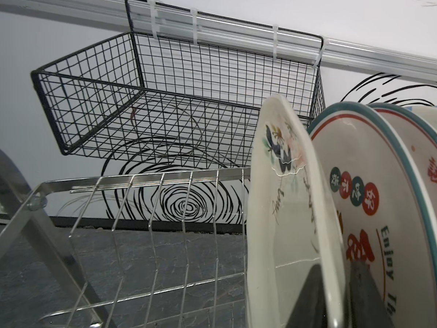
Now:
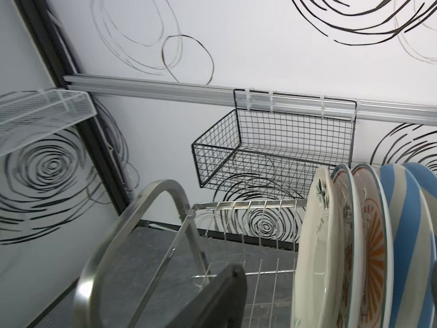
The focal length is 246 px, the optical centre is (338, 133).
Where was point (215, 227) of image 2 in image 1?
[107, 213]
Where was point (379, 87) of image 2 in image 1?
[350, 24]
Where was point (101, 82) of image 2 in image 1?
out of view
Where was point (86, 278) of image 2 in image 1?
out of view
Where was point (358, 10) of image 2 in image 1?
out of view
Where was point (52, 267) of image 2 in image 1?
out of view
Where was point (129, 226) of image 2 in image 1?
out of view
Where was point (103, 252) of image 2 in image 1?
out of view
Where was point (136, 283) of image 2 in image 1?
out of view
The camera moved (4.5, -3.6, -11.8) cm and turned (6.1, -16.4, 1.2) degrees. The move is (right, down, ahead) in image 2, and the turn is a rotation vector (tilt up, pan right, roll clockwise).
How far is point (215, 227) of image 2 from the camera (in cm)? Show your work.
Match in image 1: (107, 213)
Lens distortion: small, but non-square pixels can throw off triangulation
Estimated depth ≈ 75.8 cm
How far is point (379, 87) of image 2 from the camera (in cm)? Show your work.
Match in image 1: (350, 24)
Lens distortion: small, but non-square pixels can throw off triangulation
Estimated depth ≈ 50.4 cm
